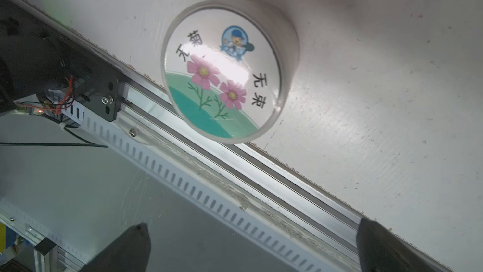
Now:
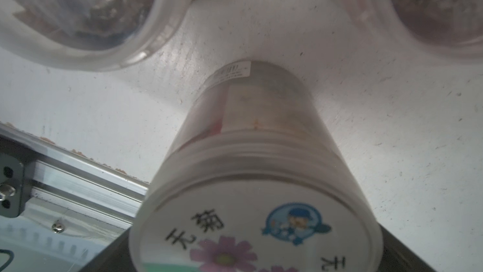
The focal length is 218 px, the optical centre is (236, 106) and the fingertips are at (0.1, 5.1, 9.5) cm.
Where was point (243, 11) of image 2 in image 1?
out of view
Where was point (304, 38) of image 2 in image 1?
out of view
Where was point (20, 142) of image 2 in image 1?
[118, 68]
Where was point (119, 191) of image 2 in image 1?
[168, 108]
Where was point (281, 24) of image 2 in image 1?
out of view
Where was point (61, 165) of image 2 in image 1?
[137, 86]
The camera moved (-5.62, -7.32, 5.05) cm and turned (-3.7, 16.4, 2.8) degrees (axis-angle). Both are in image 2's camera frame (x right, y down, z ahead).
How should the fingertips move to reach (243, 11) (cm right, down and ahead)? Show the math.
Same point in image 1: out of view, so can't triangulate
Estimated depth ≈ 11.7 cm
Right of the camera ≈ 0.4 cm
Down from the camera ≈ -4.7 cm
Offset = (right, down, depth) − fingertips = (0.4, -4.7, 11.7) − (0.1, 5.1, 9.5) = (0.3, -9.8, 2.2) cm
Between the fingers? no
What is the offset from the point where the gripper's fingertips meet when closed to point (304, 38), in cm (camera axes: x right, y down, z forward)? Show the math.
Same point in image 1: out of view, so can't triangulate
Estimated depth ≈ 12.4 cm
Right of the camera ≈ 3.8 cm
Down from the camera ≈ -3.6 cm
Offset = (right, down, depth) − fingertips = (3.8, -3.6, 12.4) − (0.1, 5.1, 9.5) = (3.7, -8.7, 2.9) cm
Between the fingers? no
